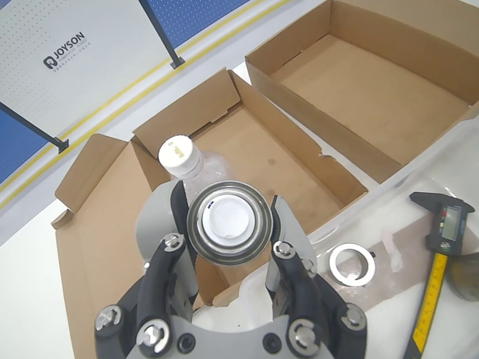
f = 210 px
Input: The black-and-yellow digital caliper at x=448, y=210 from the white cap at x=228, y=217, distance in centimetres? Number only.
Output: 28.6
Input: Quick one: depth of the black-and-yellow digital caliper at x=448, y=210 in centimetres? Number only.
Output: 22.5
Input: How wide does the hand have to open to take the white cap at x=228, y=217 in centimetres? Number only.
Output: 2.8
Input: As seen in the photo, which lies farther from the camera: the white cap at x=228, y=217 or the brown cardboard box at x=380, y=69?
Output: brown cardboard box
